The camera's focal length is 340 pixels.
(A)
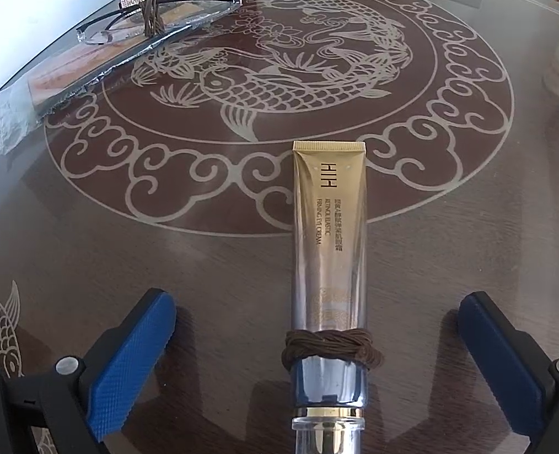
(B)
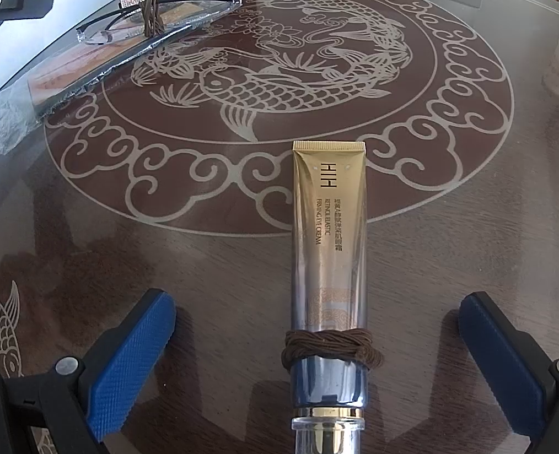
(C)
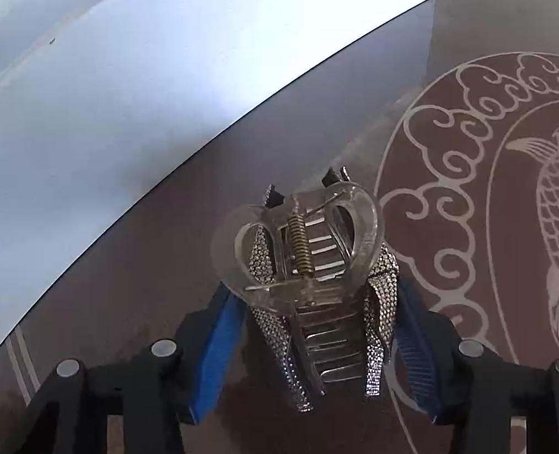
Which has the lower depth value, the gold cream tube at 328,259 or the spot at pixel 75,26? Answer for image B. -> gold cream tube at 328,259
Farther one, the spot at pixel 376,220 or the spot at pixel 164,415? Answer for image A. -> spot at pixel 376,220
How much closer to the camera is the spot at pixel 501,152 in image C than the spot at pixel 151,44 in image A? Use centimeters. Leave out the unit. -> 7.7
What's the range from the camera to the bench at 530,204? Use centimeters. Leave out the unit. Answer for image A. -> 13.1
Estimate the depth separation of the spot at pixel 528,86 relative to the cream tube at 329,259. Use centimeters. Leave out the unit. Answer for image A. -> 6.4
